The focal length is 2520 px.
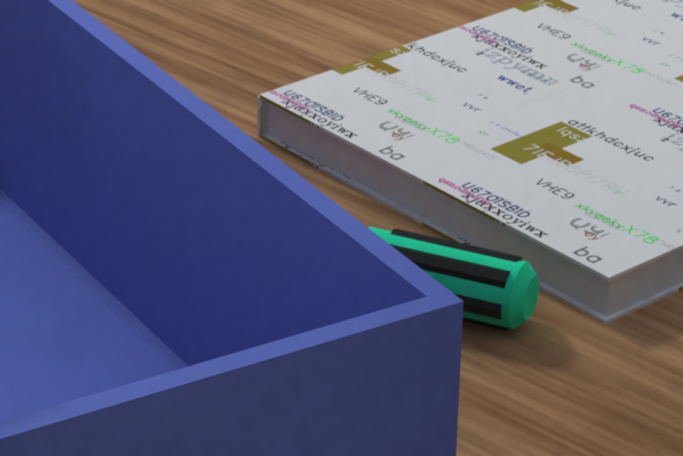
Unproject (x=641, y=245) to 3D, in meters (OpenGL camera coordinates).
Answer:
(0.080, -0.005, -0.673)

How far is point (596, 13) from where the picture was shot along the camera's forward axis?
0.812 m

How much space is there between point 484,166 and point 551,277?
0.049m

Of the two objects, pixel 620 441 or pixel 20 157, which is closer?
pixel 620 441

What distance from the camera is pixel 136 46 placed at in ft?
2.679

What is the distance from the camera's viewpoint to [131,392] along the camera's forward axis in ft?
1.600

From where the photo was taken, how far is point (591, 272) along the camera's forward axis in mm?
665

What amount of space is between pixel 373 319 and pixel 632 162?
220mm

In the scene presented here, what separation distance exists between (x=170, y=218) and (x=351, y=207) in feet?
0.348

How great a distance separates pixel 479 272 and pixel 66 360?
0.357 feet

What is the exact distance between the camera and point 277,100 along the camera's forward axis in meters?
0.749

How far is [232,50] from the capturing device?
815mm

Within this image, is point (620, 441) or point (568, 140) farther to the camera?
point (568, 140)

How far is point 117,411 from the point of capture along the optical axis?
0.485m

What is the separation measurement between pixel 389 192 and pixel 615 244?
0.255 ft

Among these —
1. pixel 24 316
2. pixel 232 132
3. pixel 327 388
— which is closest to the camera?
pixel 327 388

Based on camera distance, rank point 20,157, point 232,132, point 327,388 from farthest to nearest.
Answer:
1. point 20,157
2. point 232,132
3. point 327,388

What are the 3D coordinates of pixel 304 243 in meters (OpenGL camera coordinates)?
(-0.008, -0.003, -0.565)

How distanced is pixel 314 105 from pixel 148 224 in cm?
12.3

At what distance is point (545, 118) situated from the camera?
0.742 meters

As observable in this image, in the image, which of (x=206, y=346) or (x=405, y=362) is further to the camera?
(x=206, y=346)

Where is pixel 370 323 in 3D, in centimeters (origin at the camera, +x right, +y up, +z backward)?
(0.6, -1.9, -51.3)

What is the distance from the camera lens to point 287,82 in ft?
2.606
